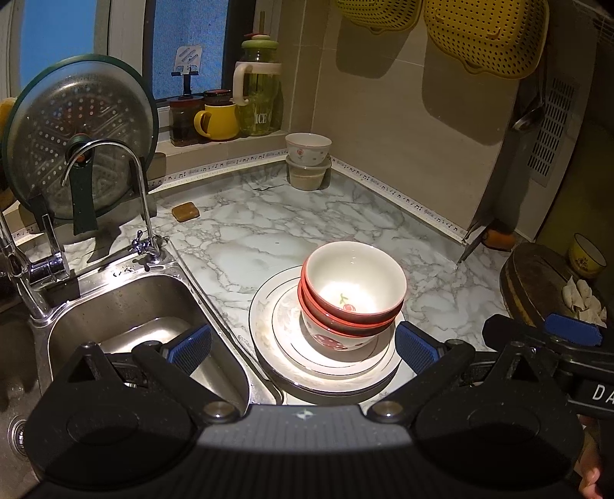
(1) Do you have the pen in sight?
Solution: No
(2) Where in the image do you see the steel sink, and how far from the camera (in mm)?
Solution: (126, 318), 468 mm
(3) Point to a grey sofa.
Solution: I don't see any grey sofa in this image.
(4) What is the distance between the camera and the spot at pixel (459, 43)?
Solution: 329 mm
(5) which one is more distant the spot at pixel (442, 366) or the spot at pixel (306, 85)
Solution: The spot at pixel (306, 85)
